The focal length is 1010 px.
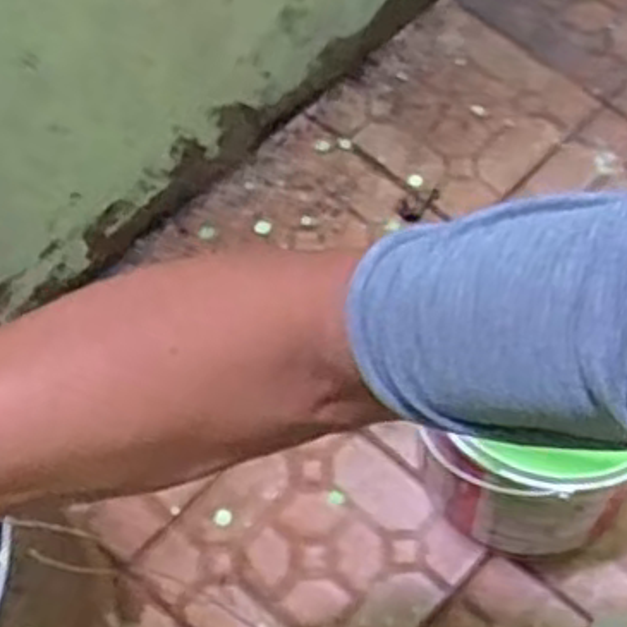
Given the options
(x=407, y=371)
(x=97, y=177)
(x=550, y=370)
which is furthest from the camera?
(x=97, y=177)

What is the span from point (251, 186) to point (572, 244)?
2.221 ft

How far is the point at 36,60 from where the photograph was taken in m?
0.701

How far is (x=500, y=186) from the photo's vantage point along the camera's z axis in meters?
0.925

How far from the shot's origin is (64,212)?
811mm

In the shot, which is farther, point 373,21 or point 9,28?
point 373,21

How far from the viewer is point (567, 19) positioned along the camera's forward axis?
1013mm

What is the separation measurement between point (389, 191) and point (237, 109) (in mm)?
148

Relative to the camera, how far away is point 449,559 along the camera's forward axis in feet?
2.498

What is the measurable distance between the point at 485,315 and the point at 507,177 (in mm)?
678

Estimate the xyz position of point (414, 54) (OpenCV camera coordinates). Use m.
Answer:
(0.098, -0.246, 0.986)

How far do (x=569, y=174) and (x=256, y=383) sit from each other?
26.12 inches

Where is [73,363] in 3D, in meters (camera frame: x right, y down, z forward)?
(-0.071, 0.015, 0.314)

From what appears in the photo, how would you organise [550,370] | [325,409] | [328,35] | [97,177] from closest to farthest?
[550,370] < [325,409] < [97,177] < [328,35]

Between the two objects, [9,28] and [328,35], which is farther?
[328,35]

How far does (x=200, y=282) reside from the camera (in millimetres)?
325

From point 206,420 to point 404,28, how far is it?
74.5 centimetres

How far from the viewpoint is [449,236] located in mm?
307

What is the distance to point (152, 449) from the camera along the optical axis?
0.324 meters

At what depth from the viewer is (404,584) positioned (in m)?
0.754

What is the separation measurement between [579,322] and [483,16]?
2.718ft

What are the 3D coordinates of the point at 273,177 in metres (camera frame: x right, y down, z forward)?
(-0.033, -0.120, 0.935)

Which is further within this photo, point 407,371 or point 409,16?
point 409,16
